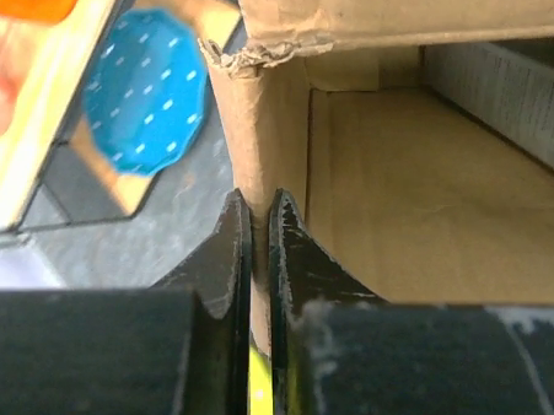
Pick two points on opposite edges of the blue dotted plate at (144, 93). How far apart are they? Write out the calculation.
Actual size ≈ 19.1 cm
Edge pixels: (115, 167), (179, 22)
Size in the image = √((179 − 115)² + (167 − 22)²) = 158 px
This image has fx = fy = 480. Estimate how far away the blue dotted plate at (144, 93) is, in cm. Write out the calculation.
Depth = focal length × actual size ÷ size in the image = 480 × 19.1 ÷ 158 = 58.0 cm
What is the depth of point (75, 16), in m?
0.42
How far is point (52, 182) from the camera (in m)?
0.69
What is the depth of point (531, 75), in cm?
19.8
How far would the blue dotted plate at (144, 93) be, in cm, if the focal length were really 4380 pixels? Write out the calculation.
Depth = focal length × actual size ÷ size in the image = 4380 × 19.1 ÷ 158 = 529.5 cm
